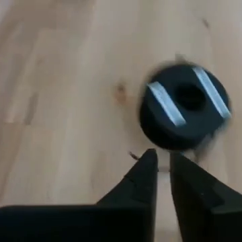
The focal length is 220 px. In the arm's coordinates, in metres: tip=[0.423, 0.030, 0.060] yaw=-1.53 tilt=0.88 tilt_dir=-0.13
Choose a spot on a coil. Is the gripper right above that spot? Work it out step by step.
Coil: pixel (185, 106)
Where the gripper would land: (141, 185)
Offset right in the picture ≈ 0.026 m
Offset up in the picture ≈ 0.051 m
Picture right, in the arm's axes = (cos(yaw), sin(yaw)) = (cos(-1.53), sin(-1.53)) = (0.041, -0.999)
Picture up, in the arm's axes = (-sin(yaw), cos(yaw)) = (0.999, 0.041)
Move = offset right × picture right + offset up × picture up = 0.026 × (0.041, -0.999) + 0.051 × (0.999, 0.041) = (0.052, -0.024) m
Target = tip + move = (0.423, 0.030) + (0.052, -0.024) = (0.475, 0.006) m
Distance to move = √(0.052² + (-0.024)²) = 0.057 m
Lined up (within 0.02 m)? 0.057 ≥ 0.02, so no
